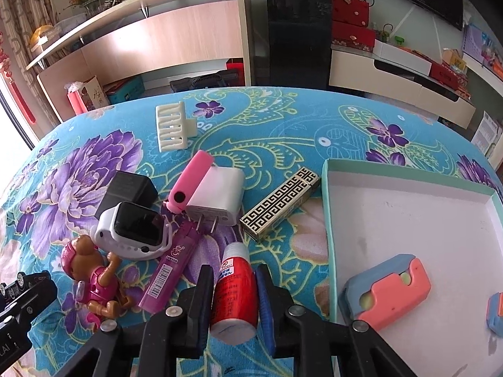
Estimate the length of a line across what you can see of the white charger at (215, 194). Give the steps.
Actual size ≈ 4.6 cm
Opposite edges: (211, 220), (221, 166)
Size in pixels = √((221 - 211)² + (220 - 166)²) = 55 px
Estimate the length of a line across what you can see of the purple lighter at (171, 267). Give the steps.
Actual size ≈ 1.9 cm
Opposite edges: (159, 261), (182, 273)
Size in pixels = √((182 - 159)² + (273 - 261)²) = 26 px
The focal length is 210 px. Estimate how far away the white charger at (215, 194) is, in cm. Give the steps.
Depth = focal length · actual size / size in pixels = 210 · 4.6 / 55 = 17.6 cm
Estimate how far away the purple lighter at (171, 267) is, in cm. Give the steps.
Depth = focal length · actual size / size in pixels = 210 · 1.9 / 26 = 15.3 cm
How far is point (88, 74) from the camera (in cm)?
105.4
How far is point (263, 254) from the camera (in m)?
0.16
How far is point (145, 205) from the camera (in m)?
0.18
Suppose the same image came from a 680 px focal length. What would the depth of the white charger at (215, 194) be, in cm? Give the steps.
Depth = focal length · actual size / size in pixels = 680 · 4.6 / 55 = 56.9 cm
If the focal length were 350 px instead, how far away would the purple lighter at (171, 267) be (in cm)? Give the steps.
Depth = focal length · actual size / size in pixels = 350 · 1.9 / 26 = 25.6 cm
